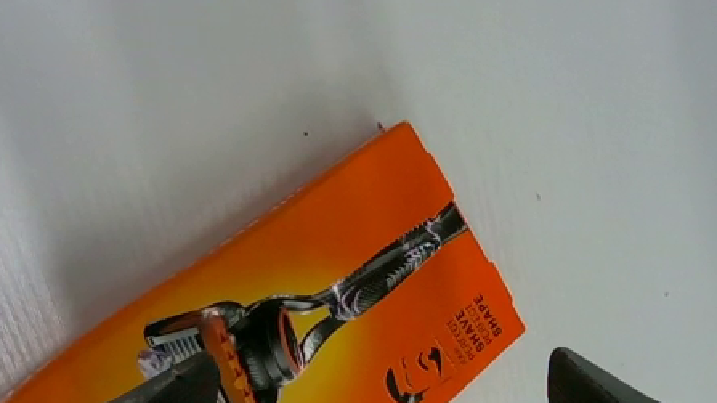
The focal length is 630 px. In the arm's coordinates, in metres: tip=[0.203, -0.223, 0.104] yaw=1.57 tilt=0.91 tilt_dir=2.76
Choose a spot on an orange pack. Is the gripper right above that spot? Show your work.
Orange pack: at (347, 315)
Where the gripper would land: (286, 330)
Gap right in the image ~ 0.023 m
Gap up in the image ~ 0.004 m
Image right, in the arm's axes = (cos(yaw), sin(yaw)) = (cos(1.57), sin(1.57)) = (0.001, 1.000)
Image up, in the arm's axes = (-sin(yaw), cos(yaw)) = (-1.000, 0.001)
Move = gap right * image right + gap up * image up = 0.023 * (0.001, 1.000) + 0.004 * (-1.000, 0.001) = (-0.004, 0.023) m
New position = tip + move = (0.203, -0.223) + (-0.004, 0.023) = (0.199, -0.200) m
Length of the move = sqrt((-0.004)**2 + 0.023**2) = 0.023 m
Lined up (within 0.02 m)? 0.023 >= 0.02, so no
